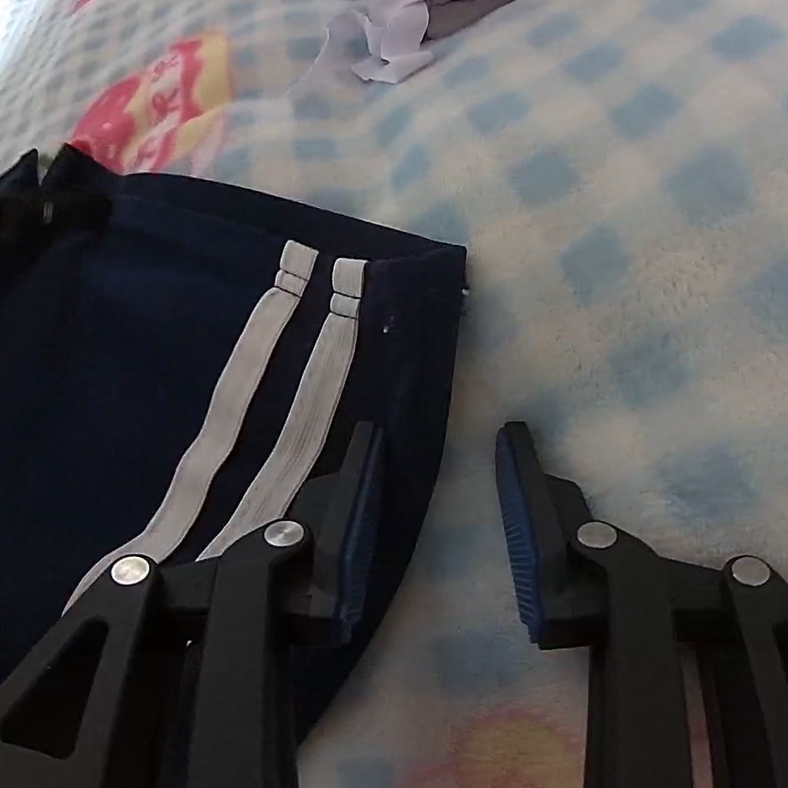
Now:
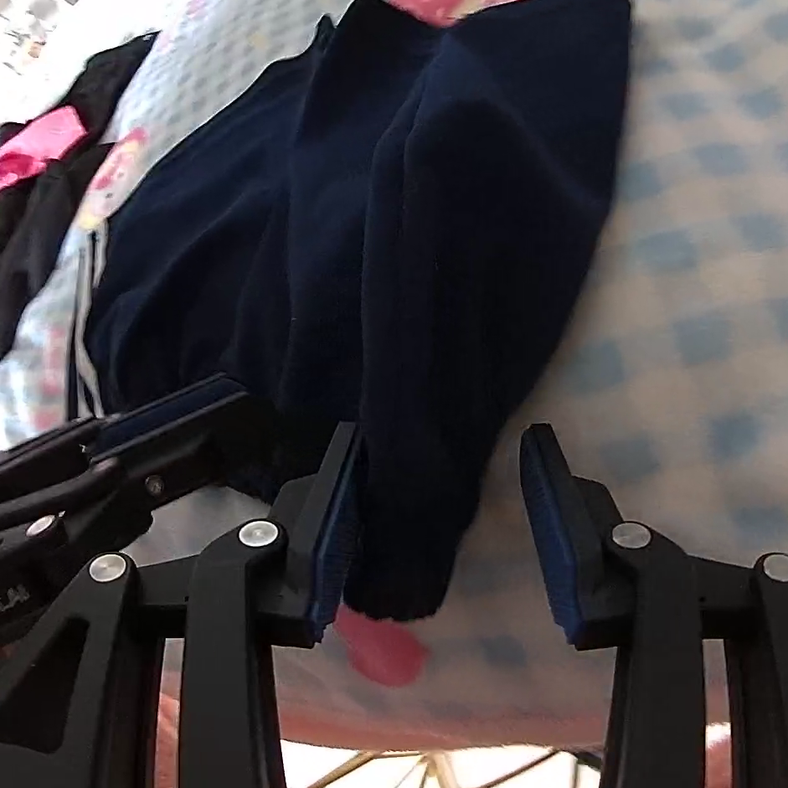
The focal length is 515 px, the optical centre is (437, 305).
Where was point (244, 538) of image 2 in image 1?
on the gripper
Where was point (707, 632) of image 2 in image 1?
on the gripper
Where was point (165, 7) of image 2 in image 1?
out of view
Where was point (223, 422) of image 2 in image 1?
moved
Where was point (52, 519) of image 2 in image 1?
moved
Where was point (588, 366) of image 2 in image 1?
hidden
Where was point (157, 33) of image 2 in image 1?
out of view
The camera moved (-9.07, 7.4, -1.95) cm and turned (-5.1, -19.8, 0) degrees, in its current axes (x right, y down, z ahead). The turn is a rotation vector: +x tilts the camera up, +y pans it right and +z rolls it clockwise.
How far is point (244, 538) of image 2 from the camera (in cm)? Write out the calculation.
Match in image 1: it moves with the camera, so can't triangulate
Depth by eye ≈ 7.5 cm
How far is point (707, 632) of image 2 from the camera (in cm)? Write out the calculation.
Match in image 1: it moves with the camera, so can't triangulate
Depth by eye ≈ 6.2 cm
